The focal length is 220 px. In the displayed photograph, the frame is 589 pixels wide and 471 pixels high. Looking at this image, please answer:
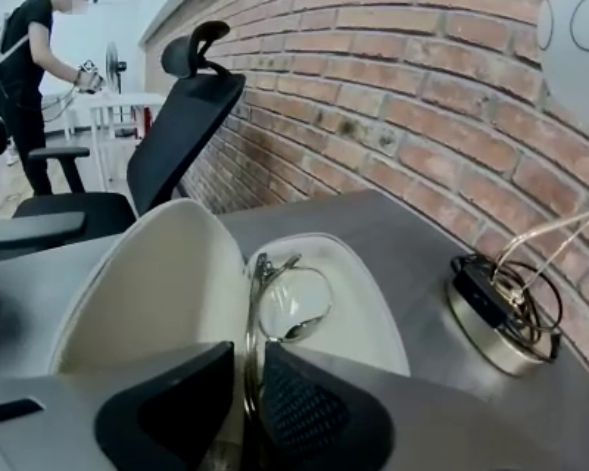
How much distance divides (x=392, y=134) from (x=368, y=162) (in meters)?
0.075

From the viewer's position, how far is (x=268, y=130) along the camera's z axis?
682mm

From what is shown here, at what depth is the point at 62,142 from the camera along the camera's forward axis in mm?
2228

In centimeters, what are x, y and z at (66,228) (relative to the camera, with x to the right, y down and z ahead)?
(-44.6, -1.4, 30.5)

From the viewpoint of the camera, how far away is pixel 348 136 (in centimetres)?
47.9

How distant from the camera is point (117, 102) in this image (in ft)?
2.969

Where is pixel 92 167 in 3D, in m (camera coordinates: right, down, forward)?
(-2.286, -0.810, 1.861)

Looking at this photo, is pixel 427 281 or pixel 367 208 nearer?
pixel 427 281

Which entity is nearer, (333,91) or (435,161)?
(435,161)

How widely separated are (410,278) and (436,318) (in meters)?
0.054

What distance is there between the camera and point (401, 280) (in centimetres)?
23.8

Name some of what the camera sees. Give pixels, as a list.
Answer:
- glasses [289, 299]

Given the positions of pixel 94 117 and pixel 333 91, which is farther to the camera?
pixel 94 117

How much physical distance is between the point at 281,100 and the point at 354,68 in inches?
9.99

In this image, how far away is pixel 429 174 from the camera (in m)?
0.373

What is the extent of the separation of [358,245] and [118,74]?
14.093 feet

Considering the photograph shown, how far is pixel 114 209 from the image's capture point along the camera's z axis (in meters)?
0.683

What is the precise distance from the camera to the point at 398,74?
35.8 cm
